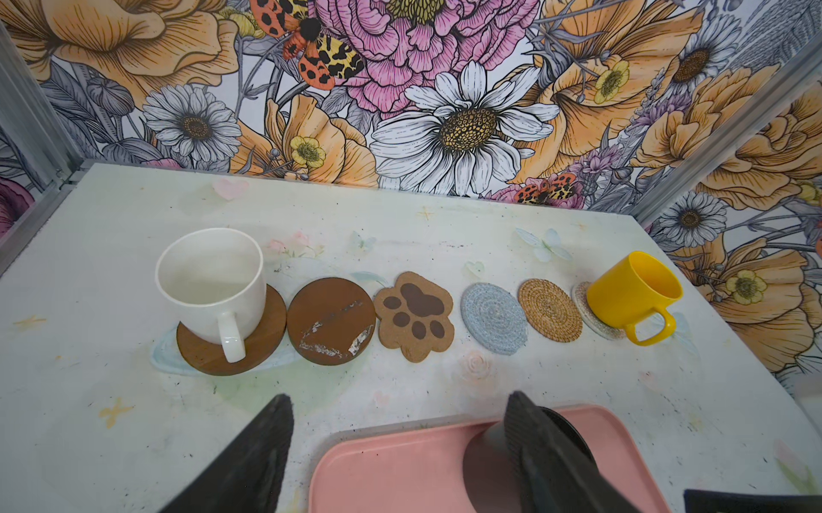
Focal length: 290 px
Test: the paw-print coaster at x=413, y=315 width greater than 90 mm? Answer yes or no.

Yes.

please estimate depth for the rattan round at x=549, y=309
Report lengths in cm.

46.9 cm from the camera.

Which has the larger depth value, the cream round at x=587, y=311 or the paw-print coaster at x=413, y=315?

The cream round, I'd say.

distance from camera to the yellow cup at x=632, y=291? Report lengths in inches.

Close to 16.5 in.

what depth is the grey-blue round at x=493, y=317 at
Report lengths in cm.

Depth: 42.8 cm.

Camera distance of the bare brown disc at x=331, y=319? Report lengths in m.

The bare brown disc at x=331, y=319 sits about 0.359 m away.

